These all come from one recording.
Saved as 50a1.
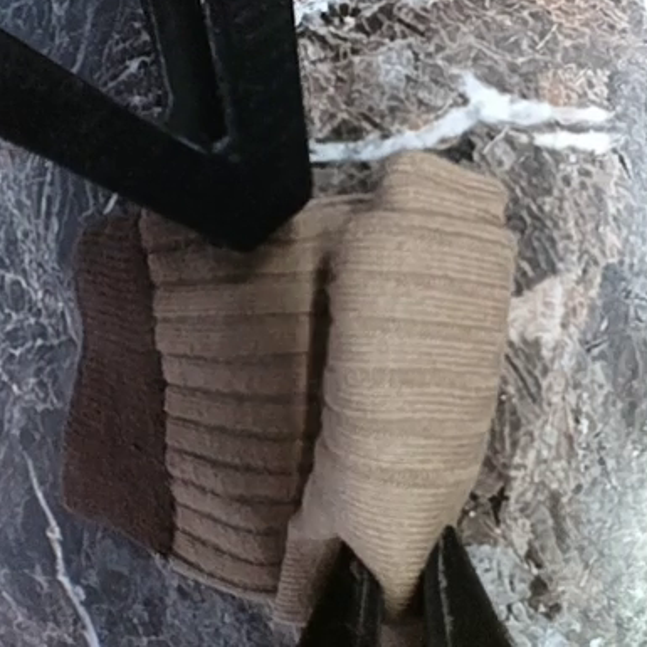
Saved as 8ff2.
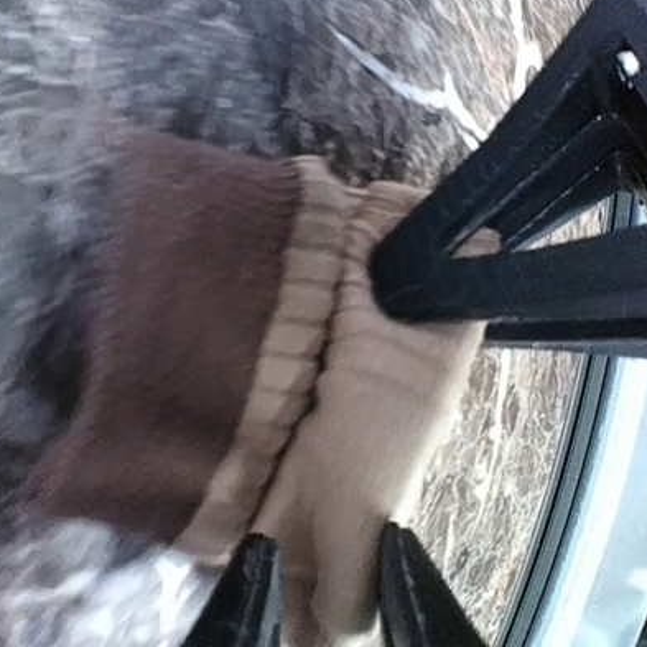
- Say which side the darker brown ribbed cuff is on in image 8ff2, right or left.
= left
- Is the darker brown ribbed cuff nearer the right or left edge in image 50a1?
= left
